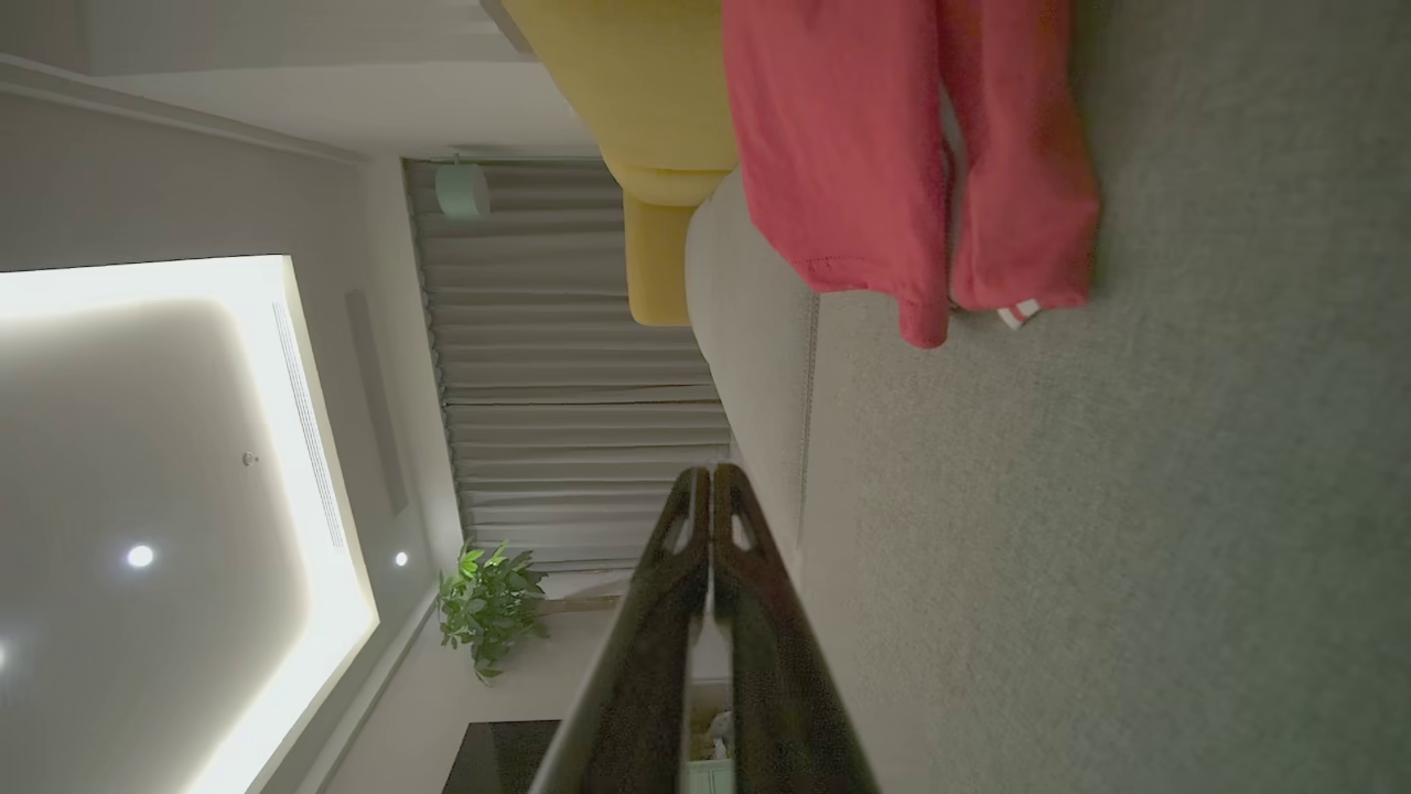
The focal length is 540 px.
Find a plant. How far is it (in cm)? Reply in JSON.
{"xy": [492, 593], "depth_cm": 337.3}
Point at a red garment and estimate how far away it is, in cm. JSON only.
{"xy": [840, 67], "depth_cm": 16.3}
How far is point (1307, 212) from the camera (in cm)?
9.1
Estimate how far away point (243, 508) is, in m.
2.562
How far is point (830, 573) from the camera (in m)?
0.344
